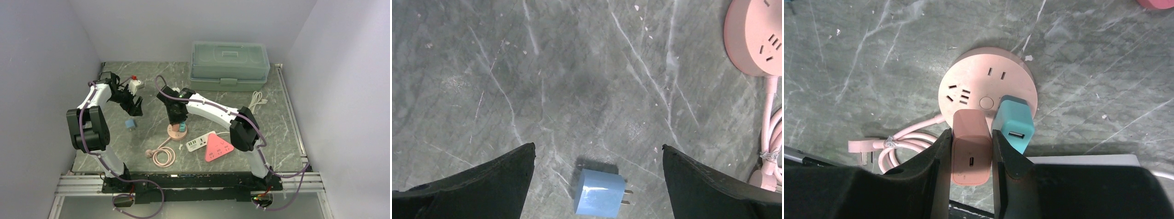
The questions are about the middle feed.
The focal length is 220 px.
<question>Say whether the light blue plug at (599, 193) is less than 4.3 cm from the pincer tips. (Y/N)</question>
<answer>N</answer>
